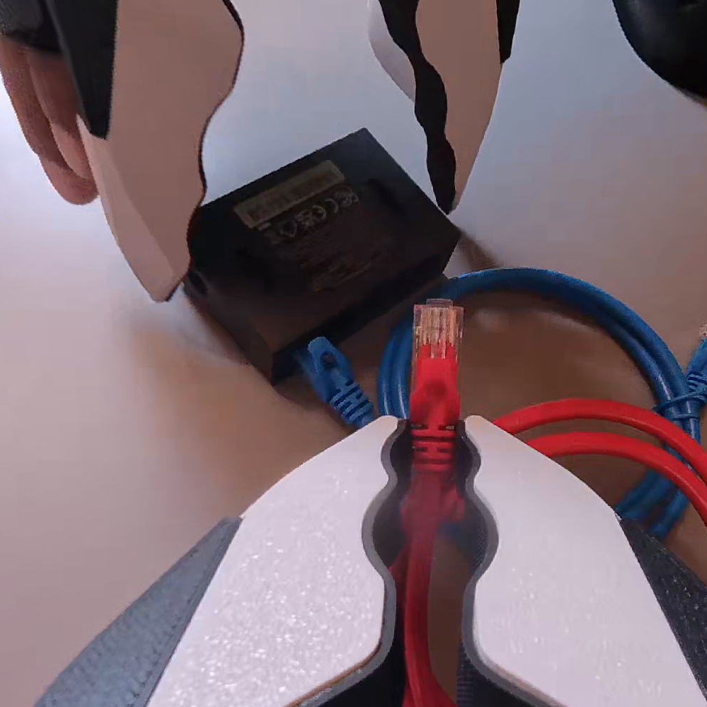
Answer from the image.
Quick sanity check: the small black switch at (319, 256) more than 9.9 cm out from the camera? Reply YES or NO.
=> YES
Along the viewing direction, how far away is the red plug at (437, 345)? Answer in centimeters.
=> 13.4 cm
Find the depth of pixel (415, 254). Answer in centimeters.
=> 20.4 cm
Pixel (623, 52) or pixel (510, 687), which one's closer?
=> pixel (510, 687)
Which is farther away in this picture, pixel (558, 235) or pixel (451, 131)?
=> pixel (558, 235)
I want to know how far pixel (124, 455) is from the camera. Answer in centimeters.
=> 18.5 cm
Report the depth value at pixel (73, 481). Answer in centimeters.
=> 18.0 cm
